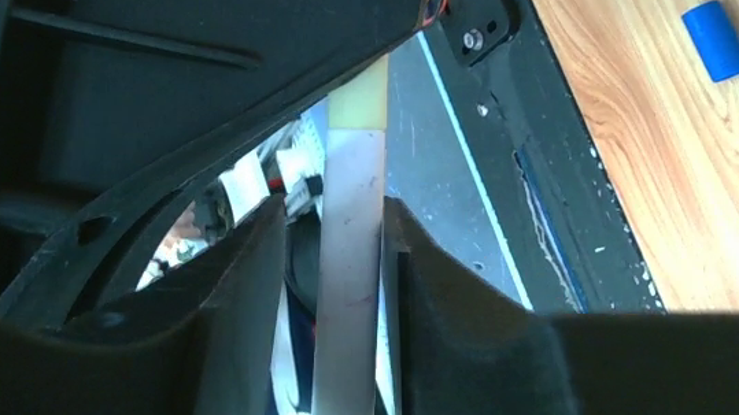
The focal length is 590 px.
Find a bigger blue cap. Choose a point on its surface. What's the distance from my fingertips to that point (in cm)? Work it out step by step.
Where the fingertips would meet: at (334, 201), depth: about 14.9 cm
Bigger blue cap: at (720, 48), depth: about 23.2 cm
Ahead = object depth - fingertip depth = 23.2 - 14.9 = 8.3 cm
Right of the fingertips: about 15.0 cm
Down from the fingertips: about -4.9 cm
Distance = sqrt(ahead^2 + right^2 + down^2) = sqrt(8.3^2 + 15.0^2 + (-4.9)^2) = 17.8 cm
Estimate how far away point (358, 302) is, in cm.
12.3
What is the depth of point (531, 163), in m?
0.377
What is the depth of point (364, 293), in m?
0.124
